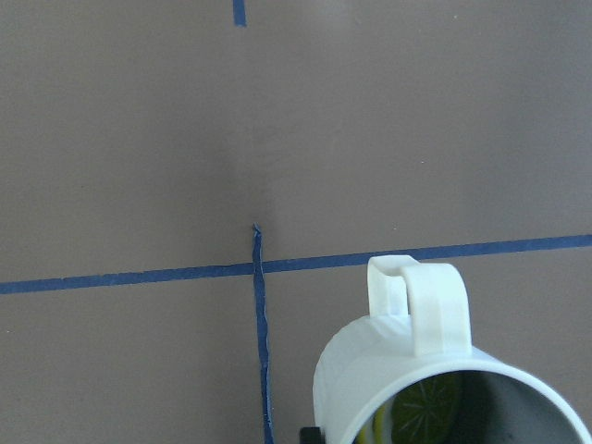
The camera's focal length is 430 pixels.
Q1. Looking at this photo, what's the depth of the cup at (x=435, y=370) in centimetres? Reply in plain English.
A1. Depth: 15.4 cm.

Q2. depth from camera for the lemon at (x=423, y=406)
Use centimetres. Reply in plain English.
A2. I'd estimate 19.9 cm.

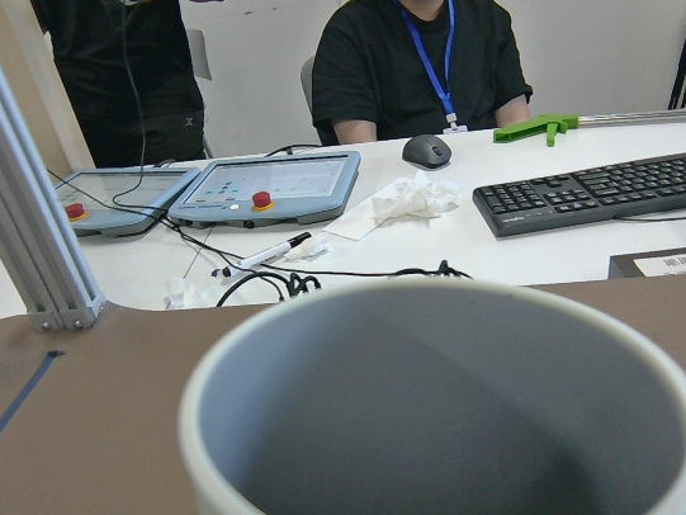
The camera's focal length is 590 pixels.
Q3. Looking at this photo, what's the depth of the cup at (x=457, y=438) in centimetres? Reply in plain English.
A3. Depth: 14.5 cm.

Q4. depth from camera for the spot at (x=578, y=216)
Use centimetres. Reply in plain English.
A4. I'd estimate 79.9 cm.

